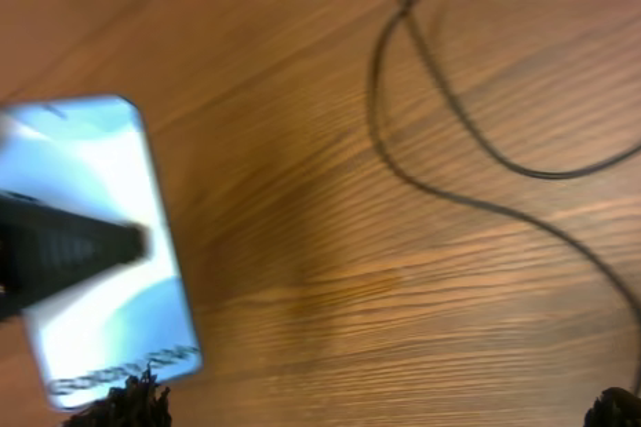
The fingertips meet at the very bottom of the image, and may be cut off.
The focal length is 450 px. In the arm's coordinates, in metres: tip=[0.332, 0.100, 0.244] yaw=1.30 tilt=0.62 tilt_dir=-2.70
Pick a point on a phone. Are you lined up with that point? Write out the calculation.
Phone: pixel (58, 150)
Where the gripper would land if lowered vertically: (535, 303)
Gap right in the image ≈ -0.196 m
Gap up in the image ≈ 0.083 m
Image right, in the arm's axes = (cos(yaw), sin(yaw)) = (cos(1.30), sin(1.30)) = (0.267, 0.964)
Image up, in the arm's axes = (-sin(yaw), cos(yaw)) = (-0.964, 0.267)
Move = gap right * image right + gap up * image up = -0.196 * (0.267, 0.964) + 0.083 * (-0.964, 0.267) = (-0.132, -0.167) m
New position = tip + move = (0.332, 0.100) + (-0.132, -0.167) = (0.200, -0.067) m
Length of the move = sqrt((-0.132)^2 + (-0.167)^2) = 0.213 m
Lined up (within 0.02 m)? 0.213 >= 0.02, so no
